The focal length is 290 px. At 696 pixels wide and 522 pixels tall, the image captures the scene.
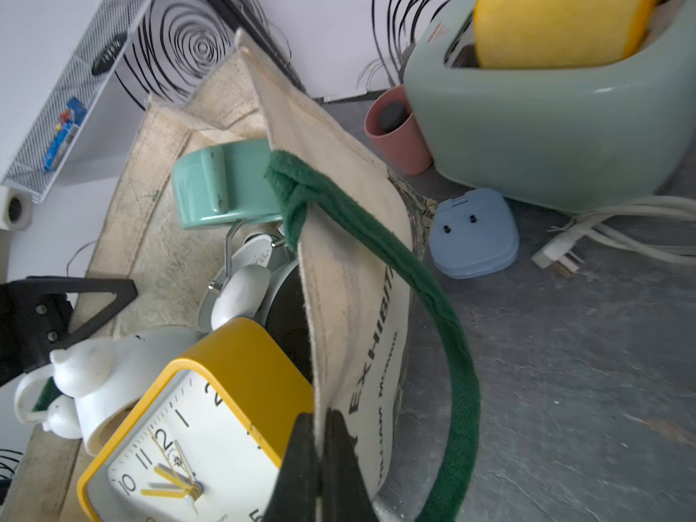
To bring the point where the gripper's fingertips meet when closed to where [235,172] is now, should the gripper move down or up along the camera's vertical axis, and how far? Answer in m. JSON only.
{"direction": "up", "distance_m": 0.097}

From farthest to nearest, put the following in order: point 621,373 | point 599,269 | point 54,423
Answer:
point 599,269 → point 621,373 → point 54,423

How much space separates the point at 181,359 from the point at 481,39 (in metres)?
0.323

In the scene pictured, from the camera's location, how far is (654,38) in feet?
0.684

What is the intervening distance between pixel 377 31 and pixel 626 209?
46.5 centimetres

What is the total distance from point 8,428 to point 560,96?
0.971 m

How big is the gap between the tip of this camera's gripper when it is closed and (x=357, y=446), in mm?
15

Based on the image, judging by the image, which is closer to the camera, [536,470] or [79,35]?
[536,470]

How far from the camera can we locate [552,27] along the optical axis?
22.9 cm

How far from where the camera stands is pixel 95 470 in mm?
156

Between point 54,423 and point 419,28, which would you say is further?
point 419,28

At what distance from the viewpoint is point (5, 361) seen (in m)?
0.185

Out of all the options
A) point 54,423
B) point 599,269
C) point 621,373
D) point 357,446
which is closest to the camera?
point 357,446

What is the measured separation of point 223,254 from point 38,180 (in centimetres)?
40.3

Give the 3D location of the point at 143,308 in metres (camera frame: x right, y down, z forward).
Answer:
(-0.188, 0.041, 0.249)

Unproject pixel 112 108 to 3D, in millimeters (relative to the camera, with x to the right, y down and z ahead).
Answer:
(-445, -267, 502)

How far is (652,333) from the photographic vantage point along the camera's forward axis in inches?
11.06

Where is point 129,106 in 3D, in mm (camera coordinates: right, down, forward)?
(-424, -279, 520)

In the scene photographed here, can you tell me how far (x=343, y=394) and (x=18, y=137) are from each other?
665 mm

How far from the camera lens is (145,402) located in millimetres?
126

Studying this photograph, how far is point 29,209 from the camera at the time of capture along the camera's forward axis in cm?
21.7

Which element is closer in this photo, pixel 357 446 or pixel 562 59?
pixel 357 446

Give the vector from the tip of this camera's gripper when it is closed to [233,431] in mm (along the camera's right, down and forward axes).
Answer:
(-39, 17, 24)

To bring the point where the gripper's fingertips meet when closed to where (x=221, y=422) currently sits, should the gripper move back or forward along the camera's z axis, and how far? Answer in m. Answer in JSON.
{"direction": "forward", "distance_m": 0.025}

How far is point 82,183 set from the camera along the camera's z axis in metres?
0.497

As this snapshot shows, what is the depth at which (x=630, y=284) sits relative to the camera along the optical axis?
0.983ft

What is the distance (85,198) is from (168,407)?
592 millimetres
